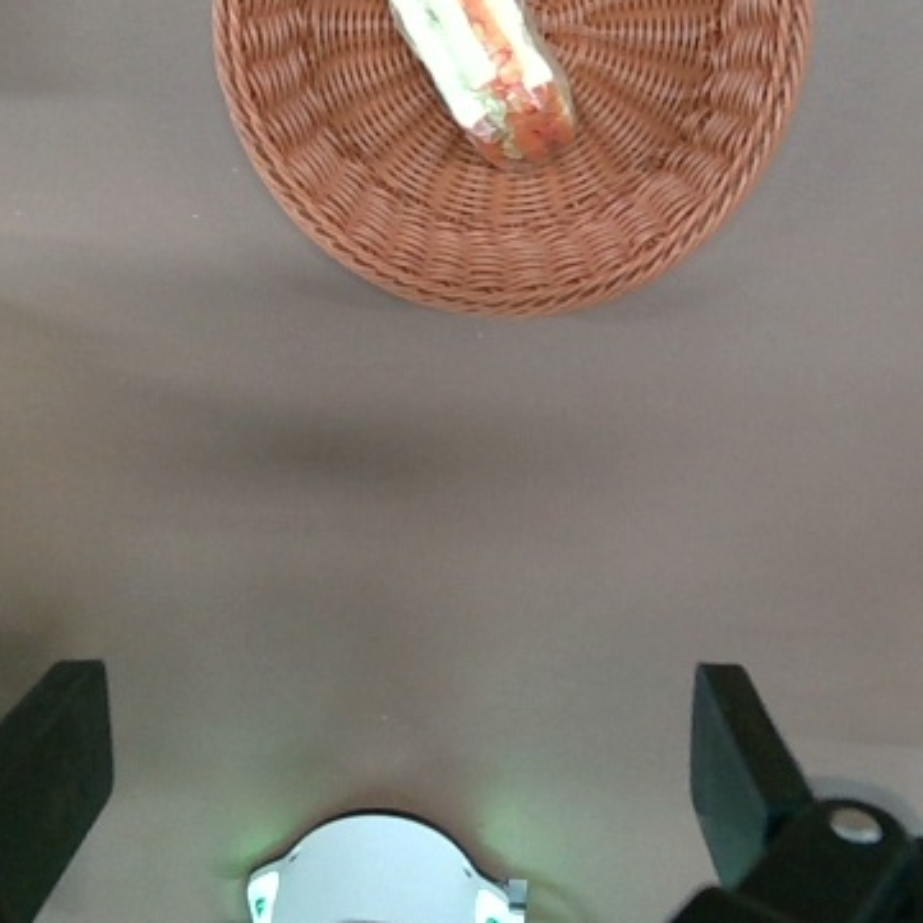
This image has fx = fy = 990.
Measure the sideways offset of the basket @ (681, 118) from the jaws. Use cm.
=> right by 12.3 cm
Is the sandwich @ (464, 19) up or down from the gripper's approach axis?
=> up
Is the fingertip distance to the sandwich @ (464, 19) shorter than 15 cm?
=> nope
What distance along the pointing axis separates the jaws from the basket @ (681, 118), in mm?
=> ~402 mm
